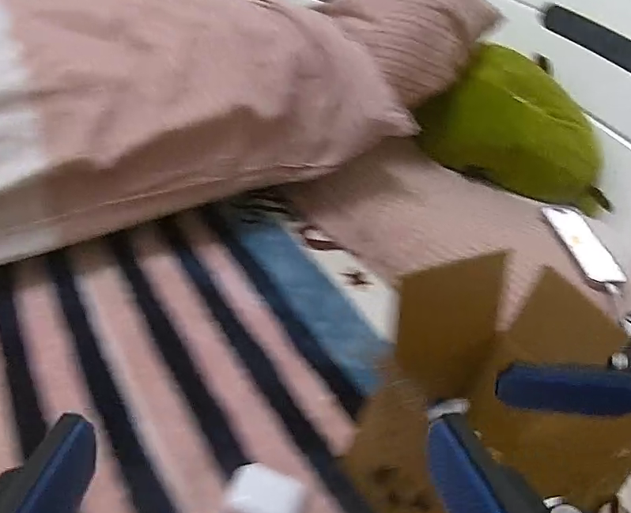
depth from camera for the cardboard box at 494,353
Answer in mm. A rough figure will do. Answer in JSON. -> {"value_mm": 390}
checking depth order, the striped blanket at 138,385 or the point at 39,33 nearer the camera? Answer in JSON. -> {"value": "striped blanket at 138,385"}
Where along the depth axis is the green plush toy at 510,130, counting from the camera (mm)? A rough figure will do. Answer in JSON. -> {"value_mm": 665}
